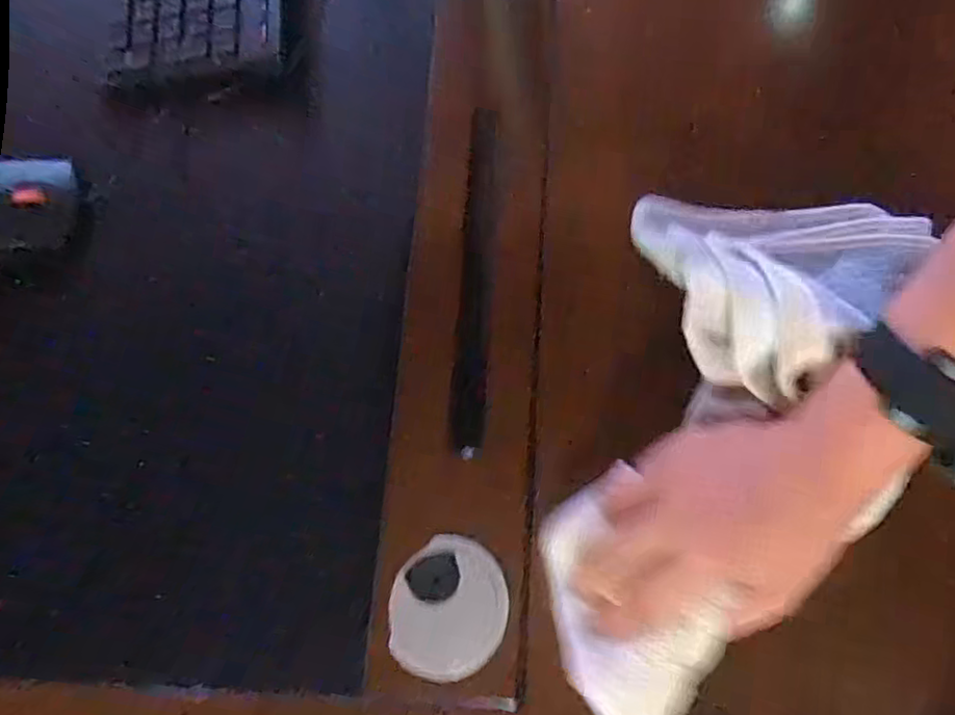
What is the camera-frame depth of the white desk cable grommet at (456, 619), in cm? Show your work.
Edge pixels: (448, 534), (448, 684)
Physical size across the view: about 8.0 cm
Size in pixels = 684 - 534 = 150 px
Focal length: about 680 px
Depth = focal length * physical size / size in pixels = 680 * 8.0 / 150 = 36.3 cm
